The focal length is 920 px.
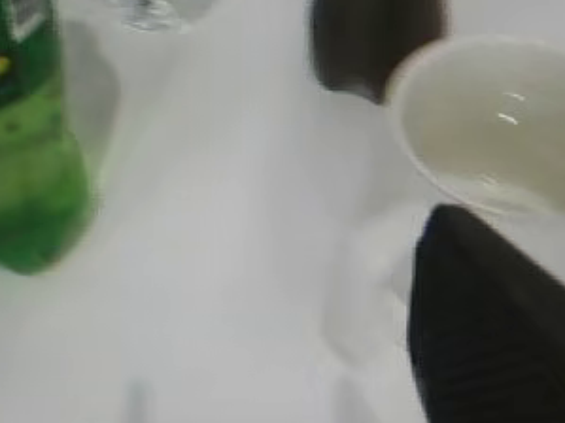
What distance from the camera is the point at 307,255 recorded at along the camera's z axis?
0.341 meters

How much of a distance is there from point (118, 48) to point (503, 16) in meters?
0.181

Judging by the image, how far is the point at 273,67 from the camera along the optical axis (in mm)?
408

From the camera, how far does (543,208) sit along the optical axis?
341mm

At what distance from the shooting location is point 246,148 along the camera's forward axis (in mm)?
375

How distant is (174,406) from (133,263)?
5.8 cm

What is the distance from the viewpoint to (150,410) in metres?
0.300

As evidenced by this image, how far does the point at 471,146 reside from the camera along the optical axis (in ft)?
1.114

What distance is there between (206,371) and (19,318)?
0.067 metres

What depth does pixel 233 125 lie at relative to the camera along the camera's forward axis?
383 millimetres

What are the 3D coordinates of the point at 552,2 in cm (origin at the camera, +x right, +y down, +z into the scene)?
(12.7, -9.9, 44.7)

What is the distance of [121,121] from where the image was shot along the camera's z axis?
383mm

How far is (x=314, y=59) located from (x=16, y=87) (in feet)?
0.525

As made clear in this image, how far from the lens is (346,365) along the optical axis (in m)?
0.313

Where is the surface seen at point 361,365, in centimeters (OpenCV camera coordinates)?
(2.5, 4.9, 31.3)

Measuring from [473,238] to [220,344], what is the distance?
0.214 metres

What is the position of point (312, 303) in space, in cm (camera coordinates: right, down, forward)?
(1.0, 3.1, 32.8)

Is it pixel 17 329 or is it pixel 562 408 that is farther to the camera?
pixel 17 329

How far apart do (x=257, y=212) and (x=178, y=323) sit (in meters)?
0.057

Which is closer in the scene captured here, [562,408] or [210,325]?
[562,408]
